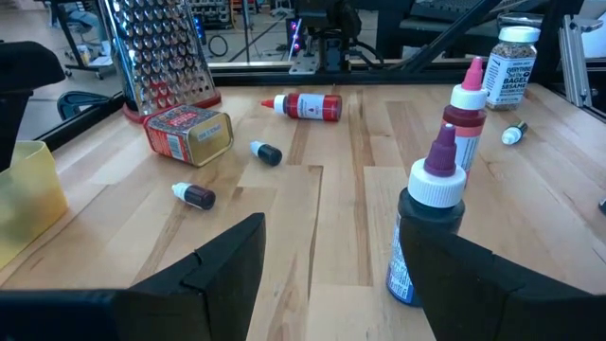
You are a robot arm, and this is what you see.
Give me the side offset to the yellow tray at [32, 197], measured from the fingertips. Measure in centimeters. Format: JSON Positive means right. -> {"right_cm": -24.4}
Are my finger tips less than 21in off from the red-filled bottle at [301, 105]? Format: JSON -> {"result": true}
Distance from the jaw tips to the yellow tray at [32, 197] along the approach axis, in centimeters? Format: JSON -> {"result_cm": 13.9}
